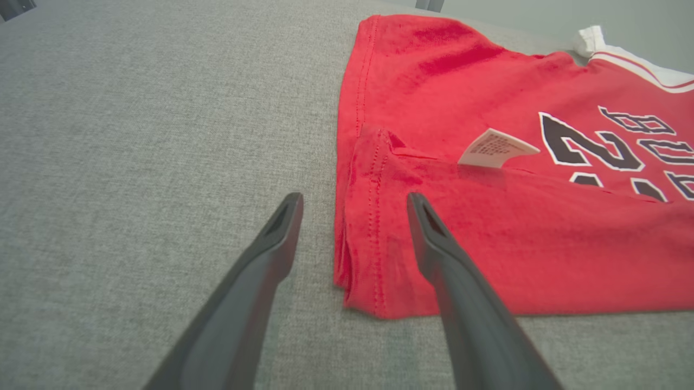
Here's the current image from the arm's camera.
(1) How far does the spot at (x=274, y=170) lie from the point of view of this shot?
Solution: The spot at (x=274, y=170) sits about 14.2 cm away.
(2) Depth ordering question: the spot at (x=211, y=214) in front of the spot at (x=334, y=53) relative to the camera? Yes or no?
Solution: yes
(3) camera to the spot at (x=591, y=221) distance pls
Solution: 13.3 cm.
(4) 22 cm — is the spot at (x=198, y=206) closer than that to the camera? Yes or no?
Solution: yes
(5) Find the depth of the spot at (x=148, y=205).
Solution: Around 12.2 cm.
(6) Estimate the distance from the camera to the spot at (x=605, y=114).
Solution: That's 21.6 cm.
